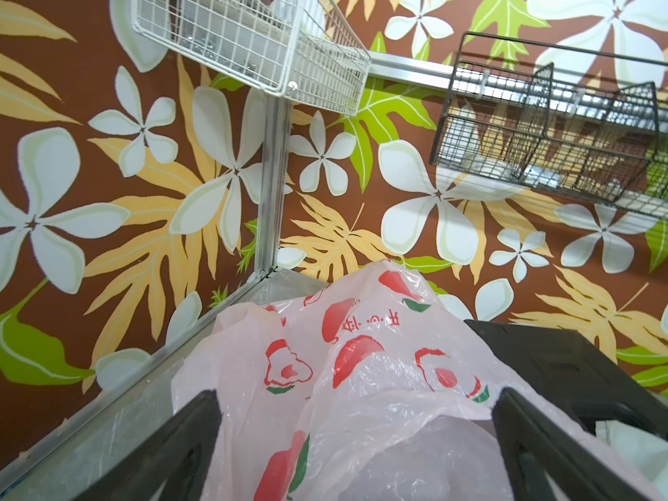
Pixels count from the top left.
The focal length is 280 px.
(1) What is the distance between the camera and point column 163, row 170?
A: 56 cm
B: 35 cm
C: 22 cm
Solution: B
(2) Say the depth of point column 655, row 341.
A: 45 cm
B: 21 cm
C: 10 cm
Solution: A
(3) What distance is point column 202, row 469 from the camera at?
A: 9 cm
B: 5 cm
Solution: A
